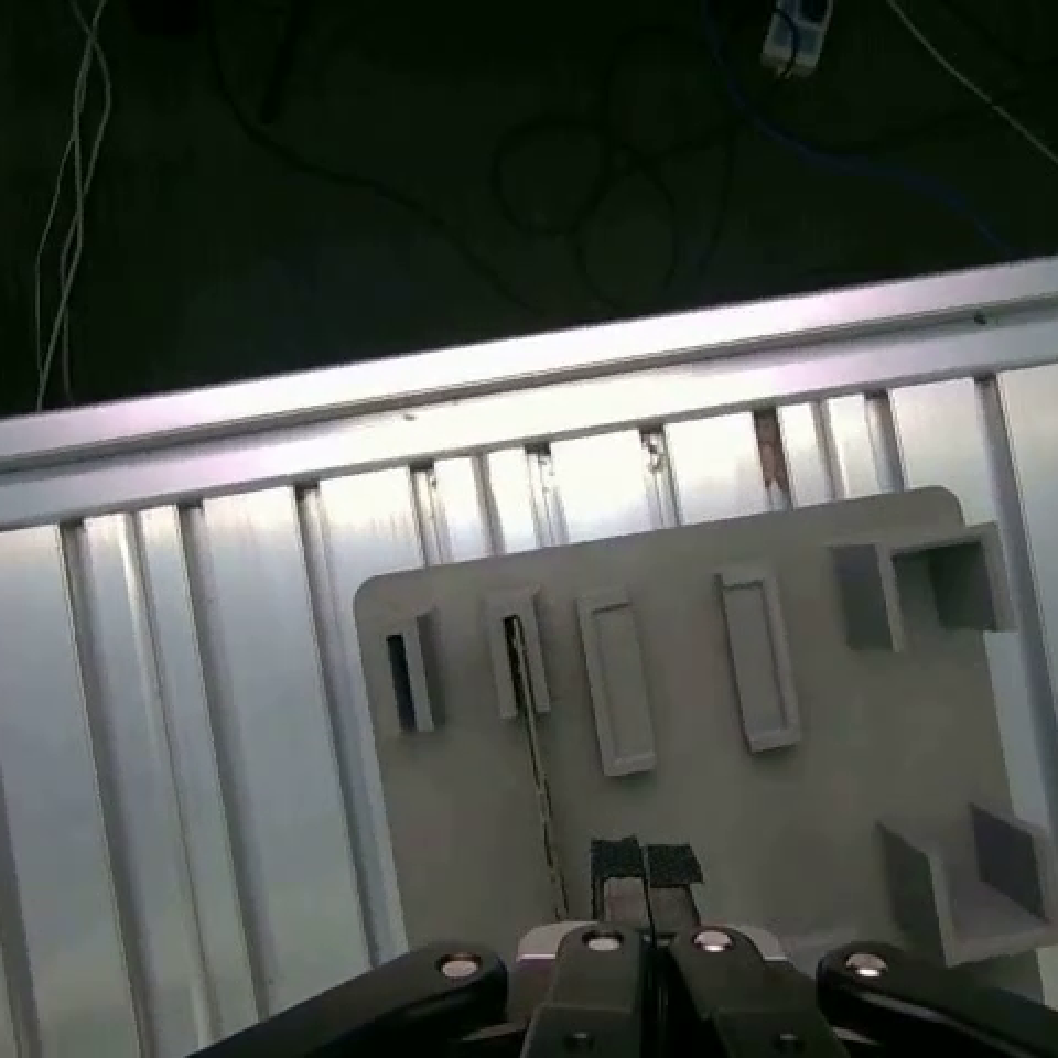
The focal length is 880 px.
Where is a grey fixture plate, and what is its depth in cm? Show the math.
Pixel: (759, 739)
Edges: (387, 800), (992, 704)
Size in pixels = sqrt((992 - 387)^2 + (800 - 704)^2) = 613 px
Real size: about 20.6 cm
Distance from the camera = focal length * real size / size in pixels = 880 * 20.6 / 613 = 29.6 cm
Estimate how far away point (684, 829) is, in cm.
28.9
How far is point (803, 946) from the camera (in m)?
0.287
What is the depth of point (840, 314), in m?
0.304
